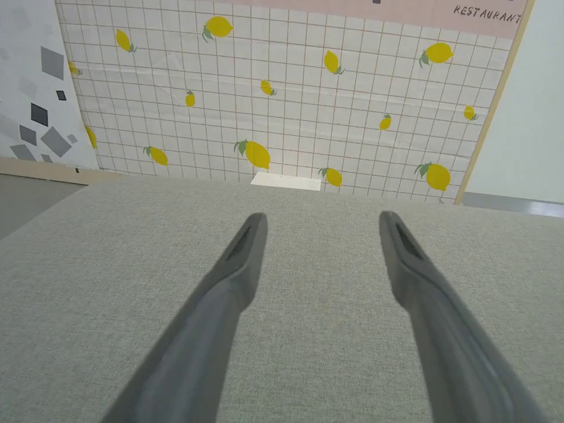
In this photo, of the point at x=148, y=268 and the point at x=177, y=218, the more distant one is the point at x=177, y=218.
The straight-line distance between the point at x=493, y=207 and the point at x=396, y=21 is 82cm.
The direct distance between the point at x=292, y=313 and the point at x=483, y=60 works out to 83cm.
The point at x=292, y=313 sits 23cm from the camera.
